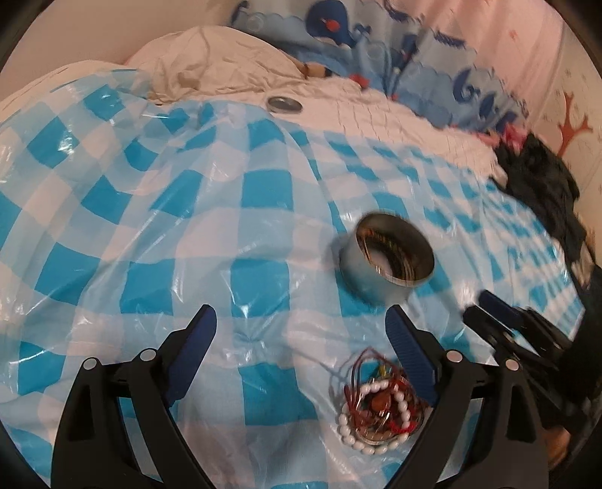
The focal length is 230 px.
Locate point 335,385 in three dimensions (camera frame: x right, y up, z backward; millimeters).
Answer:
(30, -117, -168)

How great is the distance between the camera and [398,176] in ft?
1.255

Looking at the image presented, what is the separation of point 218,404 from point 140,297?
114mm

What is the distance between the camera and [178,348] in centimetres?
7.4

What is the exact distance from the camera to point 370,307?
0.750 ft

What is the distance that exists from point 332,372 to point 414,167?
1.430ft

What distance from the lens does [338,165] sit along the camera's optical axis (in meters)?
0.384

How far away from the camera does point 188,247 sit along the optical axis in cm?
19.2

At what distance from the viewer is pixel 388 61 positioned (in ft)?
2.382

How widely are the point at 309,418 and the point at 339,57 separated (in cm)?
112.9

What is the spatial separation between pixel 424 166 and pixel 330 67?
0.679 m

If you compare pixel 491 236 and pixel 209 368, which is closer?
pixel 209 368

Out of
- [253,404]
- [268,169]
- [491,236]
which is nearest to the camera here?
[253,404]

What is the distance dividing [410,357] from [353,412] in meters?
0.101

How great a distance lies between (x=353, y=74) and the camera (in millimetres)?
789

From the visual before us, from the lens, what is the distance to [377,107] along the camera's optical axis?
716mm

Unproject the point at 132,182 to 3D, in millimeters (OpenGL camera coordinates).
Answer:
(-222, 84, -243)

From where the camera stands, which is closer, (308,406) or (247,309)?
(308,406)

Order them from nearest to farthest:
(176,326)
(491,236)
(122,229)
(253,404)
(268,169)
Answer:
(253,404), (176,326), (122,229), (268,169), (491,236)

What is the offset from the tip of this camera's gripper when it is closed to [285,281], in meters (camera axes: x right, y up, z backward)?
(-0.012, 0.001, -0.086)

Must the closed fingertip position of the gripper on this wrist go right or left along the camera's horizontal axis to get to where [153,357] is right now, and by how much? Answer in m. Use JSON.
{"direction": "left", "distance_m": 0.054}

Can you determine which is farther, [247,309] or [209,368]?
[247,309]

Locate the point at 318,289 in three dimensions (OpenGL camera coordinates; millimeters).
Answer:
(20, -43, -226)

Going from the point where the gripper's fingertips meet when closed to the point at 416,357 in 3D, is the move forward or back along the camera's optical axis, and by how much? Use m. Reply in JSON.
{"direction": "back", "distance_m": 0.054}

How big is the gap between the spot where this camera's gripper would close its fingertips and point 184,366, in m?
0.073

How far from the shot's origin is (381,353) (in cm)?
19.6

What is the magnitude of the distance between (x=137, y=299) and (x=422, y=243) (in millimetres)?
302
